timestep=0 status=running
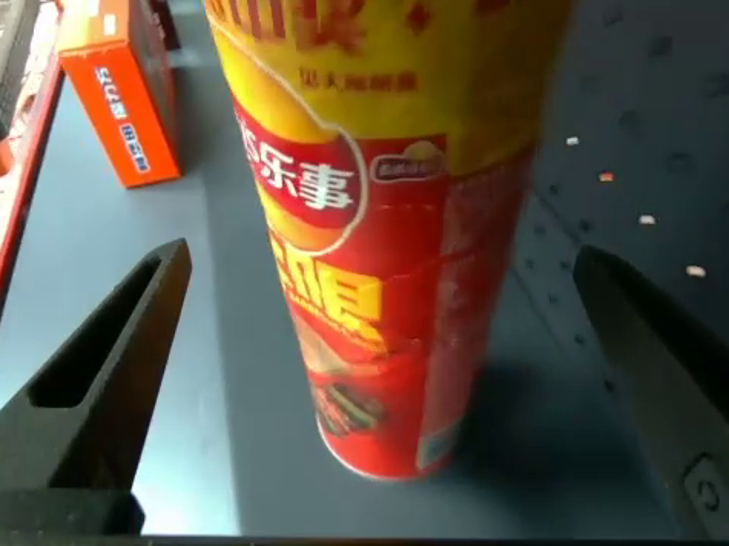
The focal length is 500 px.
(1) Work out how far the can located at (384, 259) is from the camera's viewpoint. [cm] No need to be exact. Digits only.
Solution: 11
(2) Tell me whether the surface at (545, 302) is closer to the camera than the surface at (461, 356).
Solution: nope
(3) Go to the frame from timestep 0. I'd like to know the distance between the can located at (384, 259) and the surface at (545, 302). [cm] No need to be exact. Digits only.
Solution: 17
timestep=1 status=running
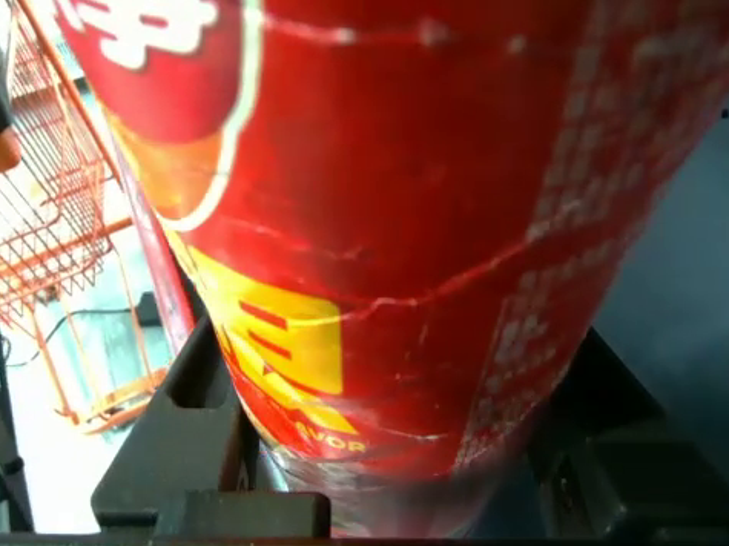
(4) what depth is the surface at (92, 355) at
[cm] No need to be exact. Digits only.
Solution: 119
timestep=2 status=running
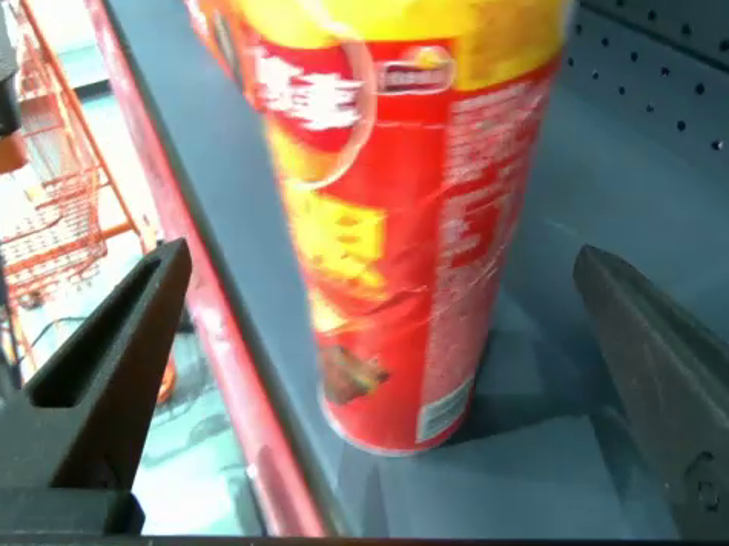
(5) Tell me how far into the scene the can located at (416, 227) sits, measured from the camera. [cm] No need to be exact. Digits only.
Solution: 11
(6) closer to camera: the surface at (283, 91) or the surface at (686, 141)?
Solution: surface at (283, 91)
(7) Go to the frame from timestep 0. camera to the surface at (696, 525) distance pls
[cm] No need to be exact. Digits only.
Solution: 8
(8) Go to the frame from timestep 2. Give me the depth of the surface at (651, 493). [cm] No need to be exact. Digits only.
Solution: 20
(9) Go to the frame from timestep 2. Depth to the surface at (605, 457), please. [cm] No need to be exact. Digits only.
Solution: 21
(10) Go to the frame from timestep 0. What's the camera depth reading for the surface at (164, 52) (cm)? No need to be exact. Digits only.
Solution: 42
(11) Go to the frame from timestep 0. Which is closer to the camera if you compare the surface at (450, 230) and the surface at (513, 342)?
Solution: surface at (450, 230)
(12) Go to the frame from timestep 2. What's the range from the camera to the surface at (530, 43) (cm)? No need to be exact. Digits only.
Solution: 8
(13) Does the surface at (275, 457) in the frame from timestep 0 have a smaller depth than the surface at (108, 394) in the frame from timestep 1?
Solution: yep
